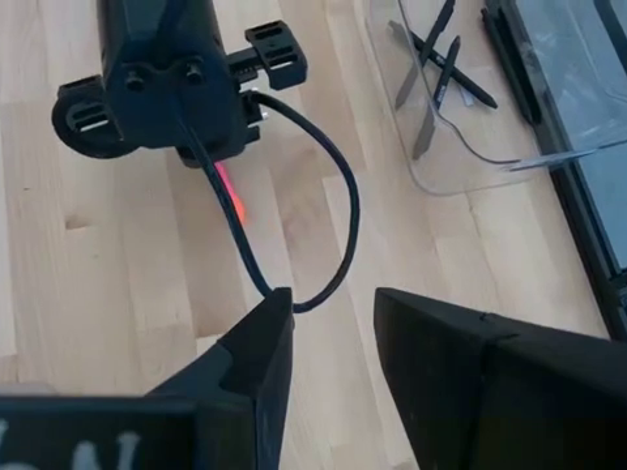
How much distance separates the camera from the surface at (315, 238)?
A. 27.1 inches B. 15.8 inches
B
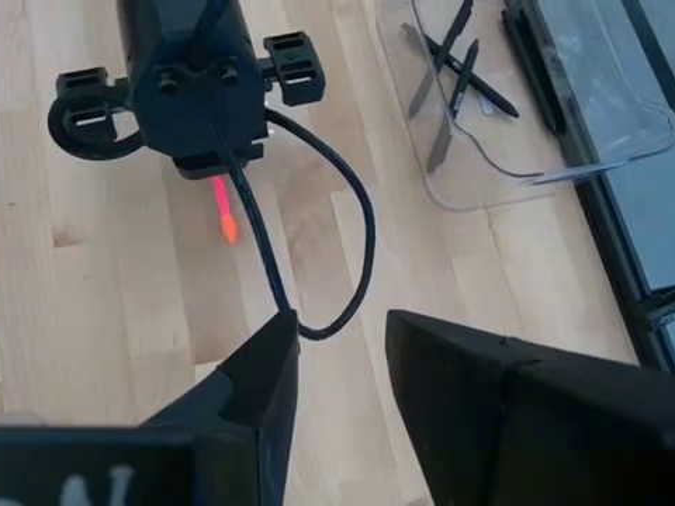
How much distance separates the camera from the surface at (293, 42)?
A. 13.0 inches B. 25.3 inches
A
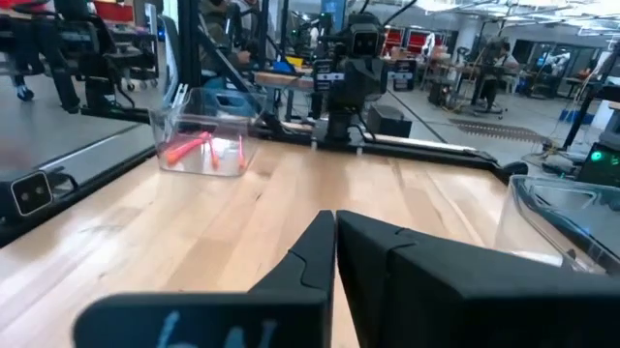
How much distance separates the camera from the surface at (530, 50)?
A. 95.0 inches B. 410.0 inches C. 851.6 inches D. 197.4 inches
D
